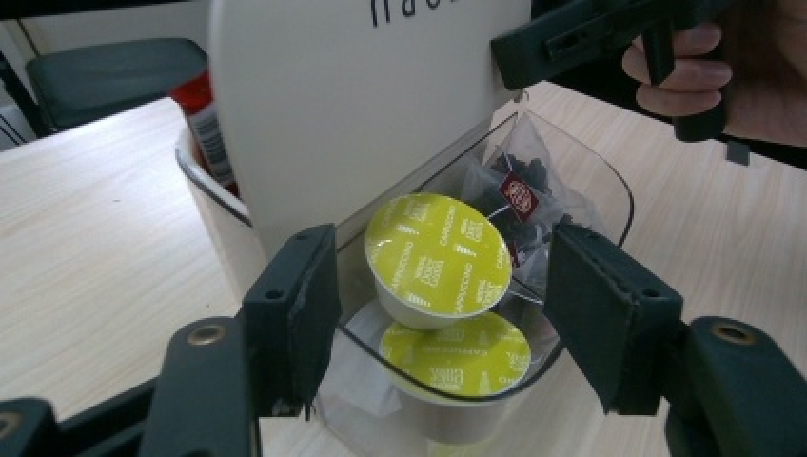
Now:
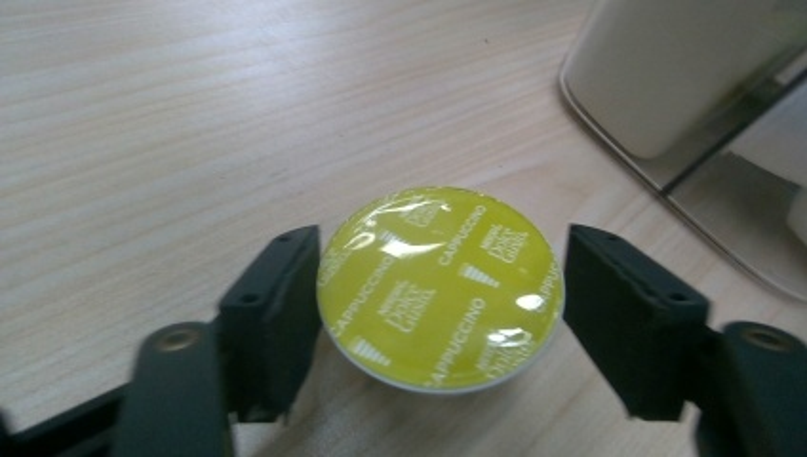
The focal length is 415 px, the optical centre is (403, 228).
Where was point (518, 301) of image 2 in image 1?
moved
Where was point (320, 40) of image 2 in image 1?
[56, 362]
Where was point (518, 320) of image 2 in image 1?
moved
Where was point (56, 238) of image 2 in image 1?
out of view
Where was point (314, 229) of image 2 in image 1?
on the gripper
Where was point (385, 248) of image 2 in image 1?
moved
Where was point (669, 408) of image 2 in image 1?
on the gripper
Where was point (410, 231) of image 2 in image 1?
moved
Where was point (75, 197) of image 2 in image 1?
out of view
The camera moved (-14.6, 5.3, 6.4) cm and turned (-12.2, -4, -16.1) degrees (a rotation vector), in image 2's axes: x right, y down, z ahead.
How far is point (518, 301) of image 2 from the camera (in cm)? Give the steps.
Same point in image 1: it moved, so can't triangulate
Depth by eye ≈ 7.6 cm
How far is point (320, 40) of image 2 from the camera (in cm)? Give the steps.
Same point in image 1: (56, 362)
Lens distortion: small
With the camera's turn undone = (56, 362) rotated by (12.2, 4, 16.1) degrees = (99, 177)
Parallax in x = 99 − 320 = -221 px
Pixels from centre = 99 − 403 = -304 px
Depth = (focal length × move right − pixels from centre × move ahead) / parallax = (415 × (-14.6) − (-304) × 6.4) / (-221) = (-6059 − (-1945.6)) / (-221) = -4113.4 / (-221) = 18.6 cm
